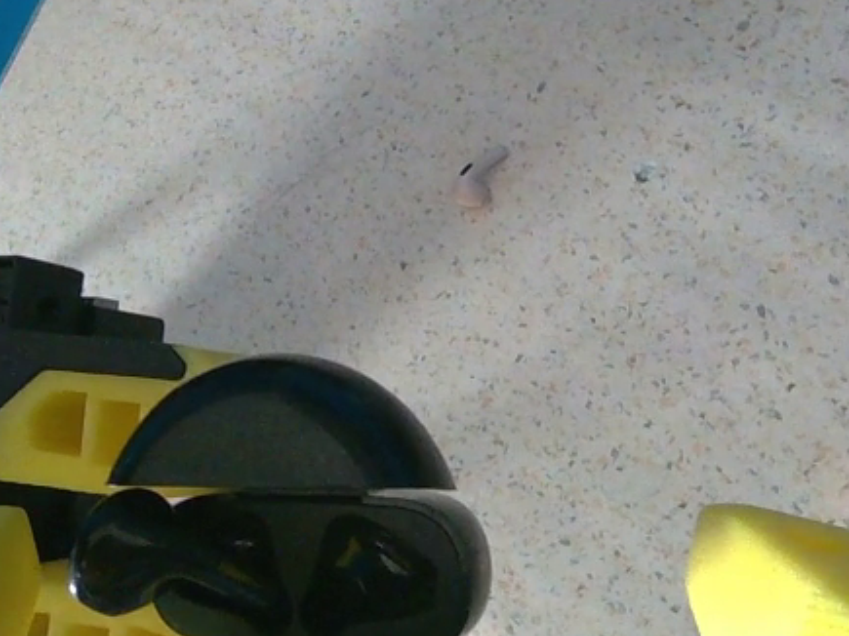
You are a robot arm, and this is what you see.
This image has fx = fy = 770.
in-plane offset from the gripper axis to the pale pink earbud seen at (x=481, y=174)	Right by 0.059 meters, down by 0.050 meters.
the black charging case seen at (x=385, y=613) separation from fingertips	0.012 meters.
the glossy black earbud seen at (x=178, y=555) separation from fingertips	0.024 meters.
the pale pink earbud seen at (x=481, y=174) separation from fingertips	0.279 meters.
